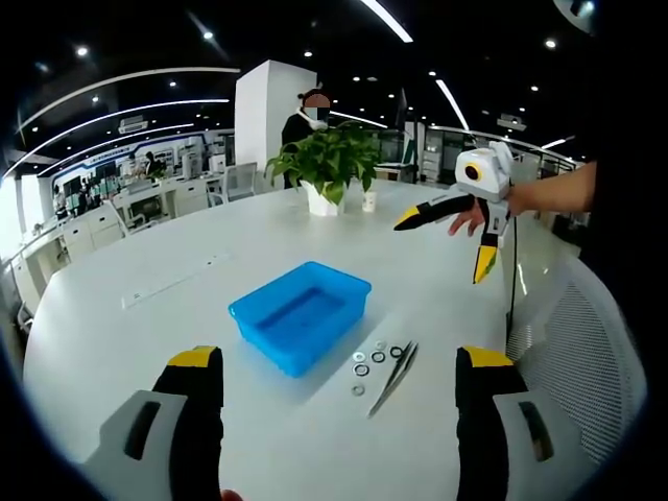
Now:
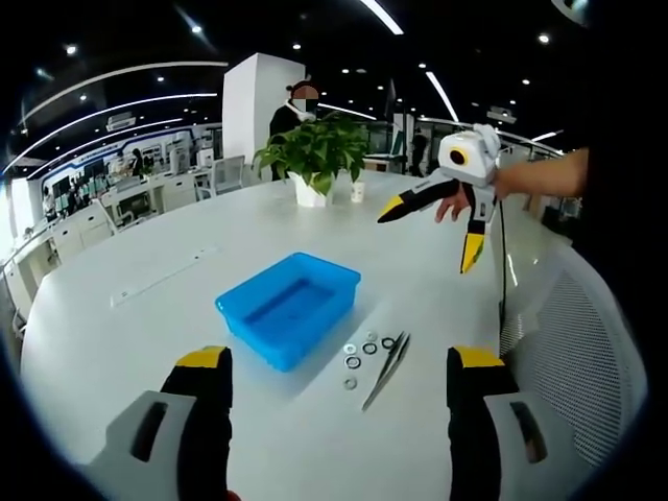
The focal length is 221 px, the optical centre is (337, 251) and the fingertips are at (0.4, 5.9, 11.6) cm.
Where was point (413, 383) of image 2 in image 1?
[421, 390]
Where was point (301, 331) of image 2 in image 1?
[312, 338]
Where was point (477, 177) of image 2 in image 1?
[491, 193]
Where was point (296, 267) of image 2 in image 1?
[308, 276]
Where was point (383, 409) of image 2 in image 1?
[390, 415]
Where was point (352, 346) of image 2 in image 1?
[361, 354]
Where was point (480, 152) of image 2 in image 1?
[494, 169]
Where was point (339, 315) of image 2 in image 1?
[350, 324]
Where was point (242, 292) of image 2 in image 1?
[255, 299]
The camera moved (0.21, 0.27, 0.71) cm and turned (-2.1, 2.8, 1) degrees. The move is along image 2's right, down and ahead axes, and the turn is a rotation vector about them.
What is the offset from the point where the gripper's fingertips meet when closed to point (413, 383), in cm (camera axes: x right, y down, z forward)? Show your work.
In image 1: (421, 390)
Lens distortion: too large to triangulate
Depth: about 20.3 cm
Right of the camera: about 8.4 cm
Down from the camera: about 14.7 cm
From the fingertips = (right, down, depth) - fingertips = (8.4, 14.7, 20.3) - (0.4, 5.9, 11.6) = (8.0, 8.8, 8.7) cm
Between the fingers? no
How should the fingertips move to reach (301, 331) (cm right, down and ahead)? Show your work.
In image 1: (312, 338)
Lens distortion: small
With the camera's turn undone = (312, 338) rotated by (2.1, -2.8, -1) degrees = (303, 330)
Shift in x = 303 - 301 = 2 px, too small to triangulate
Depth: about 21.4 cm
Right of the camera: about -3.8 cm
Down from the camera: about 8.2 cm
From the fingertips = (right, down, depth) - fingertips = (-3.8, 8.2, 21.4) - (0.4, 5.9, 11.6) = (-4.2, 2.3, 9.8) cm
Between the fingers? no
